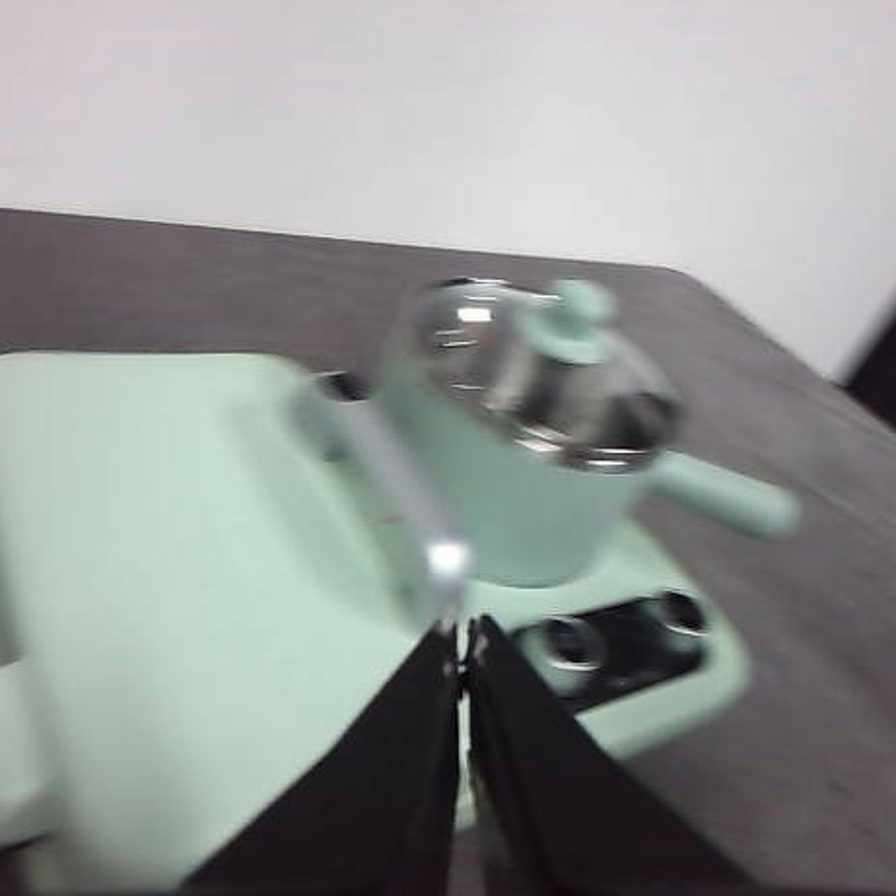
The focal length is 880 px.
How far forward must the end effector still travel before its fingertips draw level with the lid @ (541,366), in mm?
Counting only the direction the gripper points, the lid @ (541,366) is ahead of the jaw tips by 320mm.
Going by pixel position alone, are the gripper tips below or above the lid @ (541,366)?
In the photo, the gripper tips are below the lid @ (541,366).
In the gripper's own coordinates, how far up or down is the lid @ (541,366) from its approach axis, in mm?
The gripper's vertical error to the lid @ (541,366), expressed in its own frame, is 51mm down.
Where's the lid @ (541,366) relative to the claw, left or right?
To reach the lid @ (541,366), the hand has to go right.
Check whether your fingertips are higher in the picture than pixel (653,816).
Yes.
